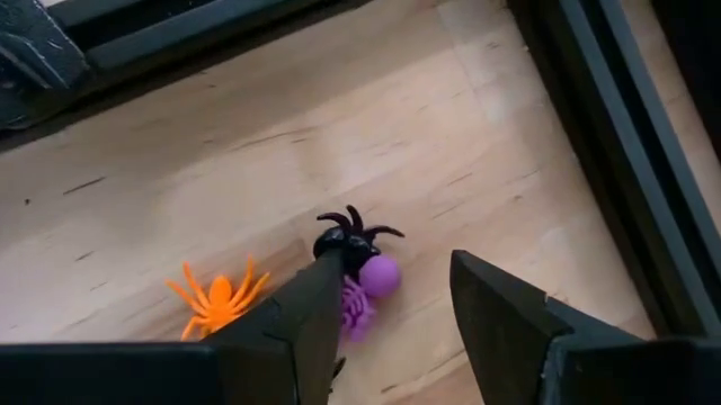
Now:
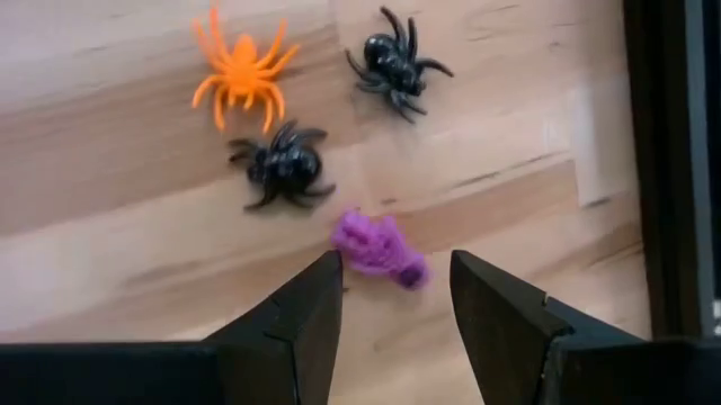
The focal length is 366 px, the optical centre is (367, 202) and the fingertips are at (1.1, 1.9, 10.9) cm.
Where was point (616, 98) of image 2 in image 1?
[592, 230]
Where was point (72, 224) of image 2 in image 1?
out of view
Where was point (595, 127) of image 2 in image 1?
[578, 262]
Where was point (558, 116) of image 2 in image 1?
[537, 261]
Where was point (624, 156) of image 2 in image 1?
[617, 281]
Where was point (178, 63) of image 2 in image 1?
[160, 313]
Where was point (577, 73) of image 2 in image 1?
[546, 217]
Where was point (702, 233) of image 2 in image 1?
out of view
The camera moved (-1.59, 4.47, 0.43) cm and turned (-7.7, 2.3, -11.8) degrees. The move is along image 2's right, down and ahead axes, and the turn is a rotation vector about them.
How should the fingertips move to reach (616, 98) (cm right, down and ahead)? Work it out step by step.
In image 1: (592, 230)
Lens distortion: small
Corrected for the turn = (592, 230) rotated by (7.7, -2.3, 11.8) degrees = (565, 224)
Parallax in y = 224 - 98 = 126 px
Pixels from centre = 224 - 202 = 22 px
Depth = (focal length * move down - pixels from centre * move ahead) / parallax = (366 * 4.47 - 22 * 0.43) / 126 = (1636.02 - 9.46) / 126 = 1626.56 / 126 = 12.9 cm
Right of the camera = (x - centre x) * depth / focal length = (616 - 367) * 12.9 / 366 = 8.8 cm
Down from the camera = (y - centre y) * depth / focal length = (98 - 202) * 12.9 / 366 = -3.7 cm
Offset = (right, down, depth) - fingertips = (8.8, -3.7, 12.9) - (1.1, 1.9, 10.9) = (7.7, -5.6, 2.0) cm
Would the fingertips close on that exact spot? no
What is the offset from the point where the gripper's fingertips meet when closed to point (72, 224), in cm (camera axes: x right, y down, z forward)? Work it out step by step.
In image 1: out of view, so can't triangulate
Depth by eye ~ 10.5 cm
Right of the camera ~ -8.6 cm
Down from the camera ~ 0.7 cm
Offset = (right, down, depth) - fingertips = (-8.6, 0.7, 10.5) - (1.1, 1.9, 10.9) = (-9.7, -1.2, -0.4) cm
Would the fingertips close on that exact spot? no
